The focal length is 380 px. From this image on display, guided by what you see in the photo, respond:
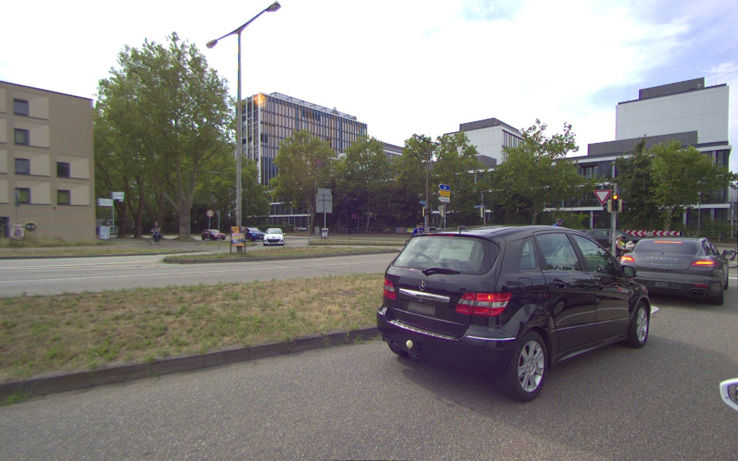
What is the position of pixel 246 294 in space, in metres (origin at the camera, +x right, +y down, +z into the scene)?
(-2.14, 1.01, 6.47)

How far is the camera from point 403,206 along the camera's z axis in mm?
54875

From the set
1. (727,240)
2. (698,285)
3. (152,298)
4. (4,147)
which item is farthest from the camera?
(4,147)

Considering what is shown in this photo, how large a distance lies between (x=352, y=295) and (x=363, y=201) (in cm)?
4988

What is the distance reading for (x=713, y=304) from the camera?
7.79 metres

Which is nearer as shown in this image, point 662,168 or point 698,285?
point 698,285

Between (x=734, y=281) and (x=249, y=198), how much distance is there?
7463 centimetres

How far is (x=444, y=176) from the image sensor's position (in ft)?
152

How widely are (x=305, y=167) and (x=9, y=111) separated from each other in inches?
1411

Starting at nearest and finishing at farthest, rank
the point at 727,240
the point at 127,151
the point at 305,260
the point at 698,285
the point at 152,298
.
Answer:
the point at 152,298 → the point at 698,285 → the point at 305,260 → the point at 727,240 → the point at 127,151

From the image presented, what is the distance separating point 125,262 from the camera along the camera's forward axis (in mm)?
13295

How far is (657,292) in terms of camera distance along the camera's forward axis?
924 centimetres

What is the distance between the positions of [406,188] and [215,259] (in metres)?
41.5

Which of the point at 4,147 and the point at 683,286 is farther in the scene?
the point at 4,147

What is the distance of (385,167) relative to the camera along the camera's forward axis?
180ft

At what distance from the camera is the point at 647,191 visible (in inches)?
1520

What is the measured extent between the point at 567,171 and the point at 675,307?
34.6 m

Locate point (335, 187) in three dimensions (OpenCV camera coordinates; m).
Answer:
(-5.92, -7.15, 61.63)

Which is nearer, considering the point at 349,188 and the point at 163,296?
the point at 163,296

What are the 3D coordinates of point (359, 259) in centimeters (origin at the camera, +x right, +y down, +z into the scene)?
(-50, 103, 1544)

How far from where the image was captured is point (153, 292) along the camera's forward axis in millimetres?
6215

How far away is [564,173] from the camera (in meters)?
39.5

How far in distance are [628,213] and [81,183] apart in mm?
57435
